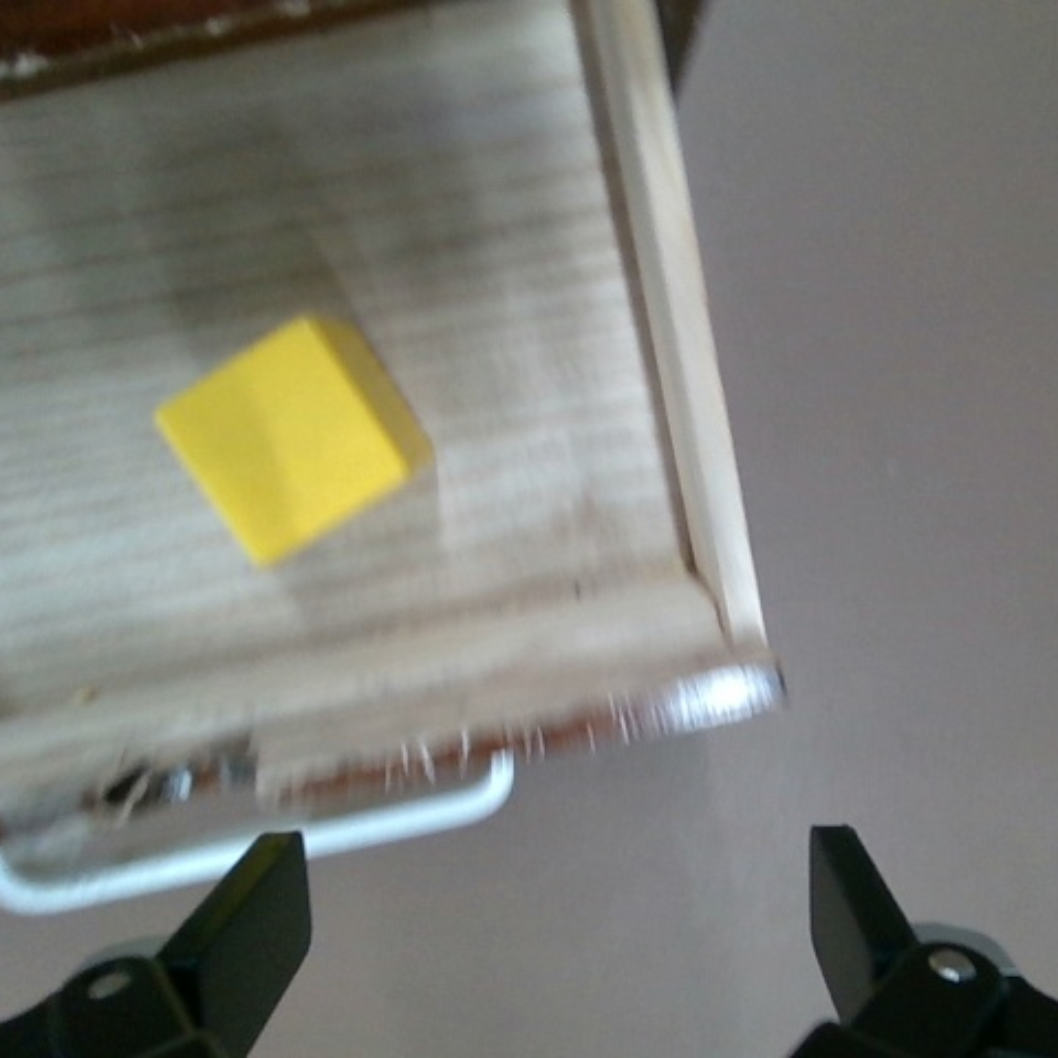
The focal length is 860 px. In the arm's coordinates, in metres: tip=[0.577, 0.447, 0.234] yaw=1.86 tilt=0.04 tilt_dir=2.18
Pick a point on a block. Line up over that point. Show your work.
Block: at (298, 430)
Spot straight below the gripper: (564, 737)
Error right in the image ~ -0.067 m
Error up in the image ~ 0.080 m
Image right, in the arm's axes = (cos(yaw), sin(yaw)) = (cos(1.86), sin(1.86)) = (-0.285, 0.958)
Image up, in the arm's axes = (-sin(yaw), cos(yaw)) = (-0.958, -0.285)
Move = error right * image right + error up * image up = -0.067 * (-0.285, 0.958) + 0.080 * (-0.958, -0.285) = (-0.058, -0.087) m
New position = tip + move = (0.577, 0.447) + (-0.058, -0.087) = (0.519, 0.360) m
Length of the move = sqrt((-0.058)**2 + (-0.087)**2) = 0.105 m
Lined up already (within 0.02 m)? 0.105 >= 0.02, so no
